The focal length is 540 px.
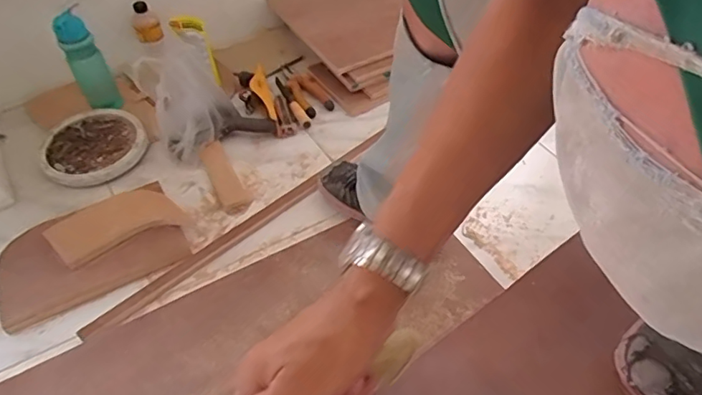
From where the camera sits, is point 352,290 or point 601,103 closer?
point 601,103

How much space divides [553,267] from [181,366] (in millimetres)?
569

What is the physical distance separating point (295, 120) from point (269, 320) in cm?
51.0

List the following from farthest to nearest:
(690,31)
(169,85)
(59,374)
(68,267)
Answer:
(169,85)
(68,267)
(59,374)
(690,31)

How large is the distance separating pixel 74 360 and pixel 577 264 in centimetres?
73.0

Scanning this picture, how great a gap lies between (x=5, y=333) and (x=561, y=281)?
0.842m

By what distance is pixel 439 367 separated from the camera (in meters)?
0.451

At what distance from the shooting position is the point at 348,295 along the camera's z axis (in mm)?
348

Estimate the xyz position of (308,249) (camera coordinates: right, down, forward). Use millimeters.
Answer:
(-74, 96, 994)

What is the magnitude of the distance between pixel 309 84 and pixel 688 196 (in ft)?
3.965

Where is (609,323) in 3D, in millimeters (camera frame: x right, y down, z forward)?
(236, 116, 468)

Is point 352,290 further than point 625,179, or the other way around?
point 352,290

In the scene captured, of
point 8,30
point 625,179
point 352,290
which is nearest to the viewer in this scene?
point 625,179

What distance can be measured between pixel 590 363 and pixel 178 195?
844 mm

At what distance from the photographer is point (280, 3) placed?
4.319 ft

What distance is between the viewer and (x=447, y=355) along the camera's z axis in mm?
458

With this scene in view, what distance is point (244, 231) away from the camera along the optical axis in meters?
1.007

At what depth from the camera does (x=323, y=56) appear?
124.1cm

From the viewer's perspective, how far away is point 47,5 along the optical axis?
144.9 centimetres

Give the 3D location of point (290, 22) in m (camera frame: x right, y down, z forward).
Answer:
(-0.136, -0.408, 1.300)

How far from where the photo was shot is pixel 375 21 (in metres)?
1.348

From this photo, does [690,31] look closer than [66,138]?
Yes

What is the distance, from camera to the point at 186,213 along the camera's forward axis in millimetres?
1045
